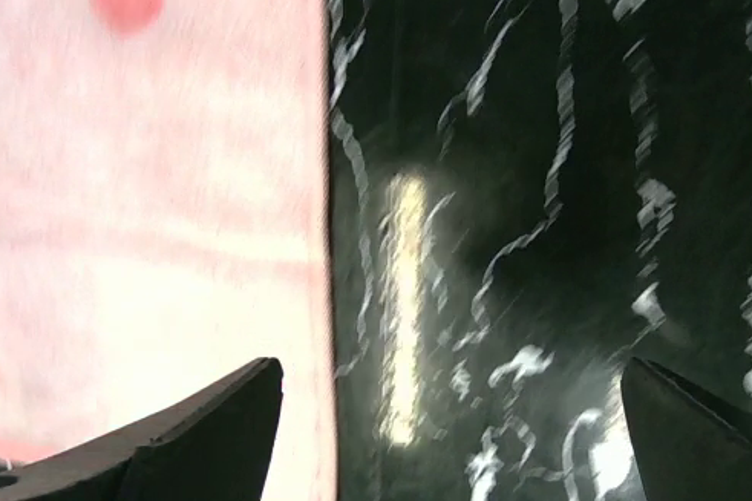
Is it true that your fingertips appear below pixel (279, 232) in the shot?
yep
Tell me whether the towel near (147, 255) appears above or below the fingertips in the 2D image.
above
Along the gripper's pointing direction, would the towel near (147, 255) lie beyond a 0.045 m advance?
yep
